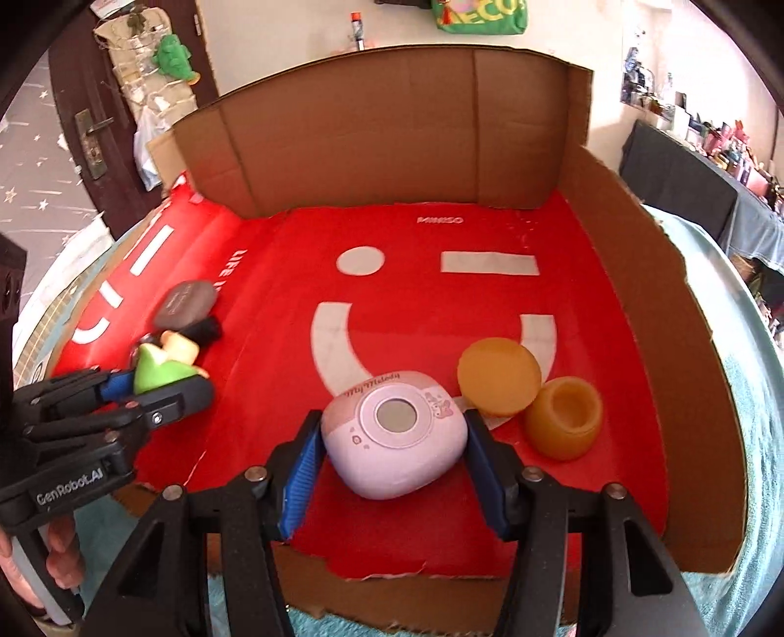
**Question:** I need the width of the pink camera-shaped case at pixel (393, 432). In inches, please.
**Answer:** Something like 1.9 inches.

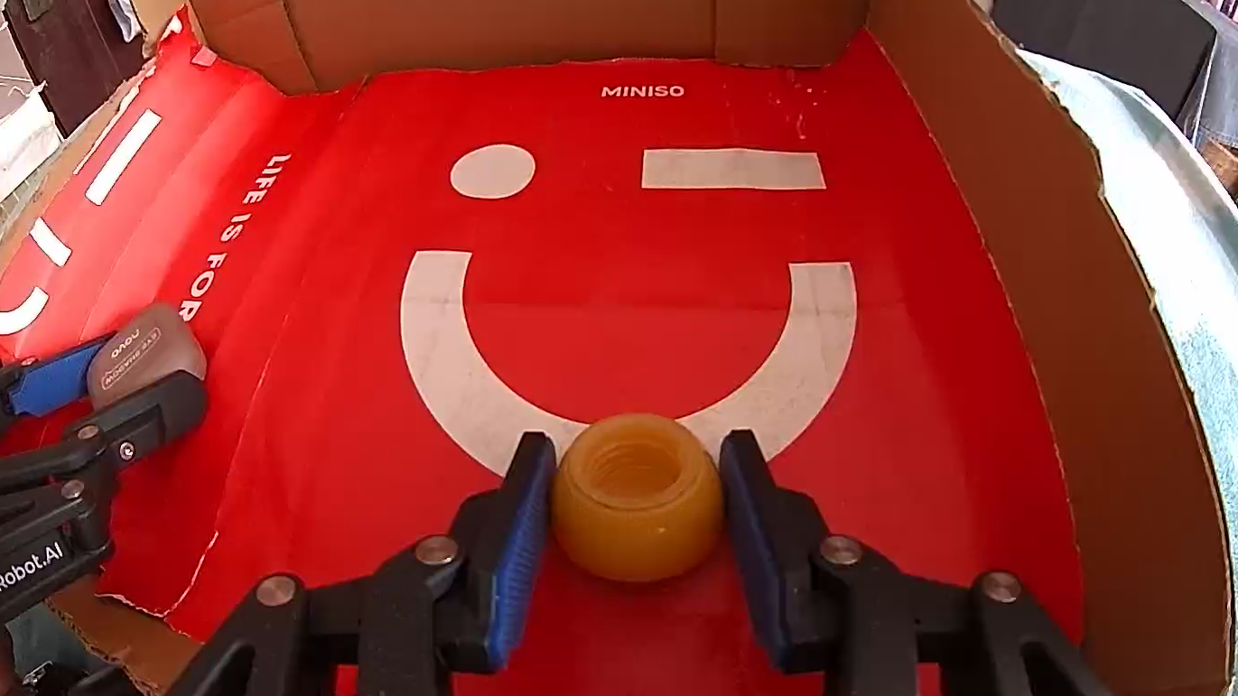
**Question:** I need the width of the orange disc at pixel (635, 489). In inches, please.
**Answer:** Something like 1.3 inches.

